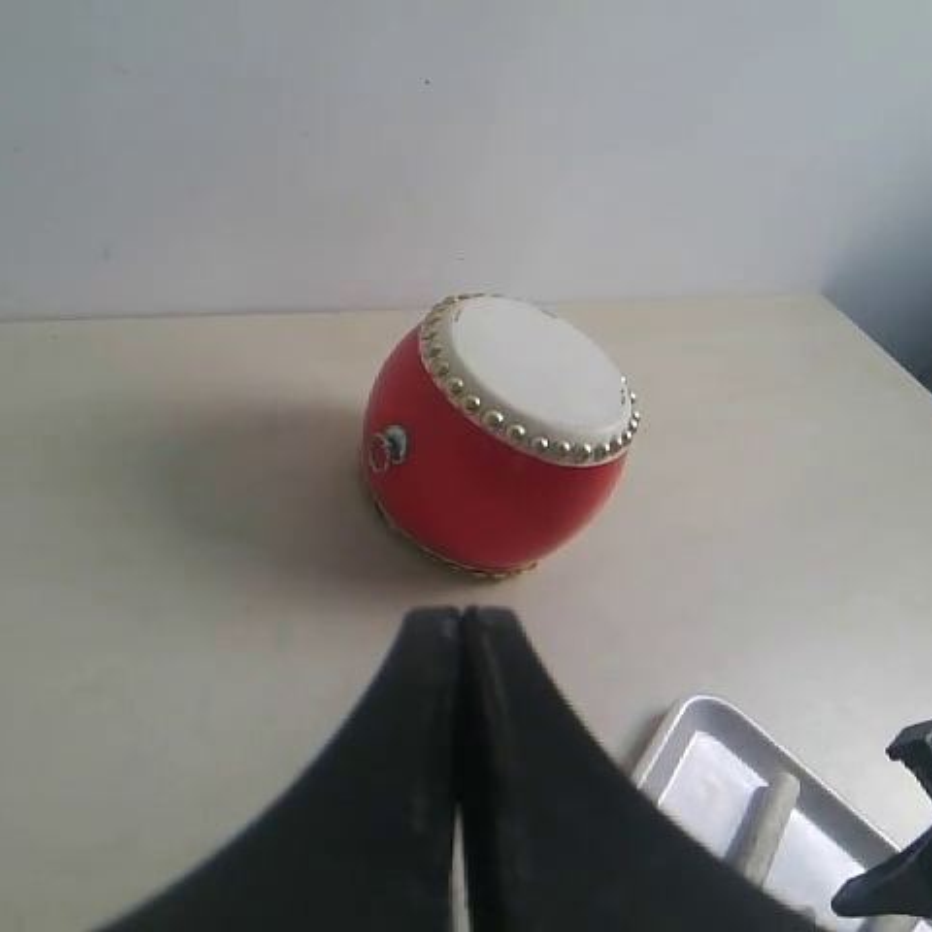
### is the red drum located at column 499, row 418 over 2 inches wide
yes

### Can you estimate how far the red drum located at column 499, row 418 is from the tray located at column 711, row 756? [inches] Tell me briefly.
Best guess: 8.1 inches.

